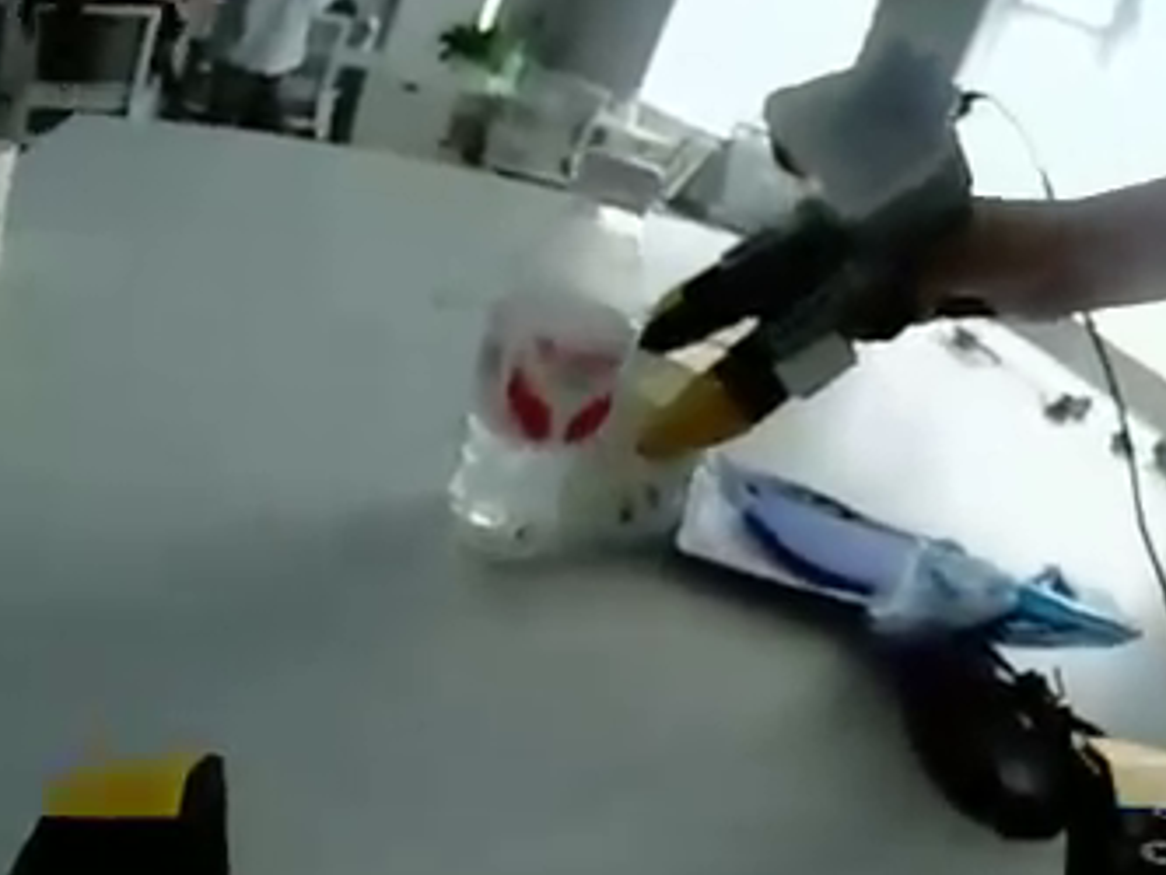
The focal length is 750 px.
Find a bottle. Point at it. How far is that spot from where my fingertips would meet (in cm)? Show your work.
Where the fingertips would meet: at (612, 735), depth ~ 12.4 cm
Bottle: at (565, 327), depth ~ 27.4 cm
Ahead = object depth - fingertip depth = 27.4 - 12.4 = 15.0 cm
Right of the fingertips ~ -2.1 cm
Down from the fingertips ~ -9.6 cm
Distance = sqrt(ahead**2 + right**2 + down**2) = sqrt(15.0**2 + (-2.1)**2 + (-9.6)**2) = 17.9 cm
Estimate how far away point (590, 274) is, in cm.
27.2
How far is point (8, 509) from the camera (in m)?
0.223
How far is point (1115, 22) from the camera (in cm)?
205.8
